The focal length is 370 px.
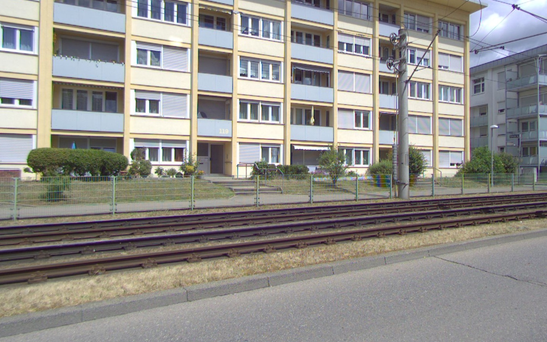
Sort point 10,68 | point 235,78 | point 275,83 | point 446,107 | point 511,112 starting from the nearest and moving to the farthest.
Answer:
point 10,68
point 235,78
point 275,83
point 446,107
point 511,112

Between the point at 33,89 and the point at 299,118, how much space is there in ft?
52.9

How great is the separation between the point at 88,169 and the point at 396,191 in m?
14.8

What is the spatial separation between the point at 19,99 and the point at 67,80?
97.6 inches

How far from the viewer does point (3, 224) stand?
30.9ft

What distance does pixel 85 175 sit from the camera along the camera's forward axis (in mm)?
17589

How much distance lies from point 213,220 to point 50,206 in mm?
6058

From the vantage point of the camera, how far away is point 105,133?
19.7 meters

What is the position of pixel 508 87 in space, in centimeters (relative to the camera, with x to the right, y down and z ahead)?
(2672, -919, 4295)

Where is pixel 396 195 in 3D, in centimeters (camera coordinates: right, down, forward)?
(575, 111, 1772)

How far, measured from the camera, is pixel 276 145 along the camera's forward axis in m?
24.7

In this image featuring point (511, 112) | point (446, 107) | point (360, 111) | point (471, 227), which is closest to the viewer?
point (471, 227)

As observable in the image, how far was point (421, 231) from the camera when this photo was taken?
28.4 feet

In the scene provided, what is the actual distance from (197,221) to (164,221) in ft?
2.90

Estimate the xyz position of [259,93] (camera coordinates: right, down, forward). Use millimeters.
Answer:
(-896, -4805, 23859)

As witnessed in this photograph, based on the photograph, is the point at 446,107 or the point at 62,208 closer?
the point at 62,208

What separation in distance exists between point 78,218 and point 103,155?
8024 mm

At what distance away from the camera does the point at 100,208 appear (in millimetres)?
11687

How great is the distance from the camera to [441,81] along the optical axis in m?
31.4

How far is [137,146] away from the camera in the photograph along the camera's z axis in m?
19.4

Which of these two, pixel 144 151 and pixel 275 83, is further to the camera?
pixel 275 83

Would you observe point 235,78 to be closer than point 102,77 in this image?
No

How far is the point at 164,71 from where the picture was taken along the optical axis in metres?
21.1
